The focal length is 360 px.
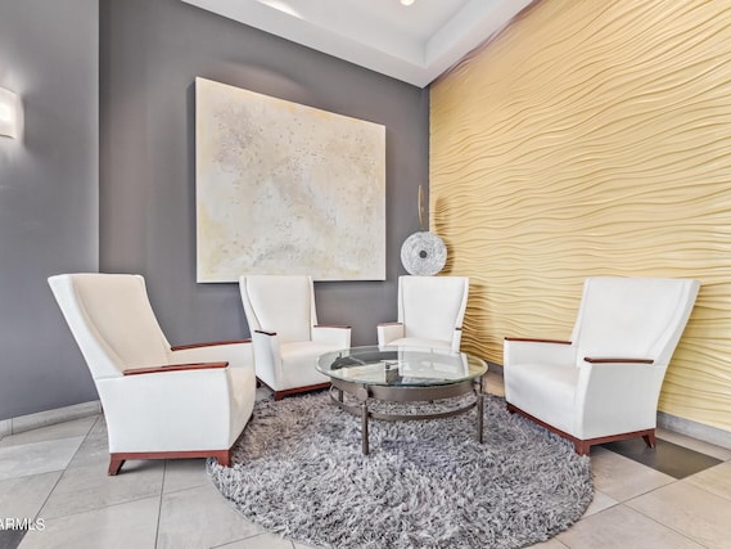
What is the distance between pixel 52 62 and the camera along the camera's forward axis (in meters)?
2.47

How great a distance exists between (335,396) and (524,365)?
52.0 inches

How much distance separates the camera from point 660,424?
2.45 m

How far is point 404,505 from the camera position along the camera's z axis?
5.01ft

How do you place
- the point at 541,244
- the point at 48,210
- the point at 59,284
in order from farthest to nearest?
the point at 541,244, the point at 48,210, the point at 59,284

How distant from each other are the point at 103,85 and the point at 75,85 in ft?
0.97

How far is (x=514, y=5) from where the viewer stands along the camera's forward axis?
3227 mm

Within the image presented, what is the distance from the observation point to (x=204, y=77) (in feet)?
10.7

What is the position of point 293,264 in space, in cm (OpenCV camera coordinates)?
(-72, -10, 365)

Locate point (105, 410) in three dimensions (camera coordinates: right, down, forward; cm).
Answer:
(-130, 68, 182)

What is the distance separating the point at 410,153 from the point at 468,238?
4.41ft

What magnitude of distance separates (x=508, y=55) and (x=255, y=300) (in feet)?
11.1

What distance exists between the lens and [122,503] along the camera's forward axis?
1.61m

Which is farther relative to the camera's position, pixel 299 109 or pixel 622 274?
pixel 299 109

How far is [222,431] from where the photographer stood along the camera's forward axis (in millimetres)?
1850

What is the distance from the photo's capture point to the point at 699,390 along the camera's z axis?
2.27m

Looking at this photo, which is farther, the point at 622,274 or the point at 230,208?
the point at 230,208

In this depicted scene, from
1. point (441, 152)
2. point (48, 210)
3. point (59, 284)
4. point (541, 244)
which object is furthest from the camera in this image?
point (441, 152)

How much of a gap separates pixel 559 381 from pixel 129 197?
11.1 feet

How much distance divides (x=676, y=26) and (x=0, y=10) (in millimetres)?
4364

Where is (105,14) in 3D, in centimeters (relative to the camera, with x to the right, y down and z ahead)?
(-203, -203, 284)

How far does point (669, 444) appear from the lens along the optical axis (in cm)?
220
